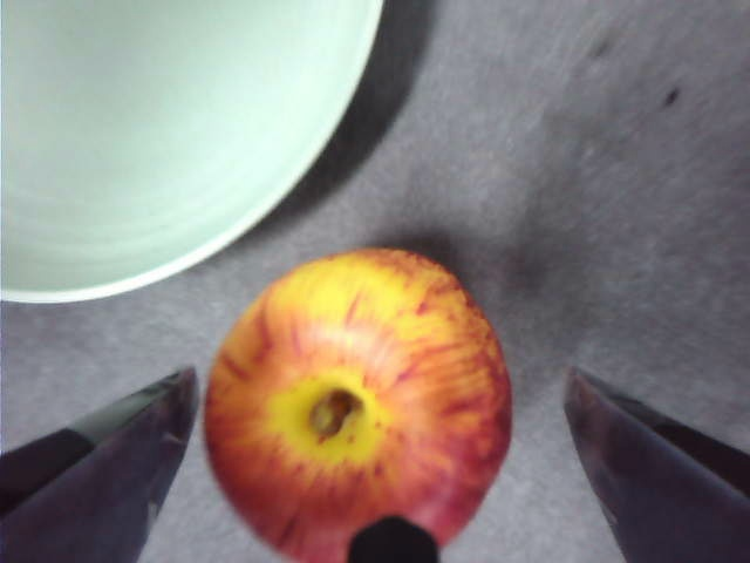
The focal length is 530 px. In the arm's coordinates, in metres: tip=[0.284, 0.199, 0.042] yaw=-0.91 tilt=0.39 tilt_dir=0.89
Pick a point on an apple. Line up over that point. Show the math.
Apple: at (358, 399)
Going straight down, the gripper lands at: (383, 382)
Error right in the image ≈ -0.004 m
Error up in the image ≈ 0.000 m
Image right, in the arm's axes = (cos(yaw), sin(yaw)) = (cos(-0.91), sin(-0.91)) = (0.614, -0.790)
Image up, in the arm's axes = (-sin(yaw), cos(yaw)) = (0.790, 0.614)
Move = error right × image right + error up × image up = -0.004 × (0.614, -0.790) + 0.000 × (0.790, 0.614) = (-0.002, 0.003) m
Goal = tip + move = (0.284, 0.199) + (-0.002, 0.003) = (0.282, 0.202) m
Distance to move = √((-0.002)² + 0.003²) = 0.004 m
Lined up before moving (within 0.02 m)? 0.004 < 0.02, so yes
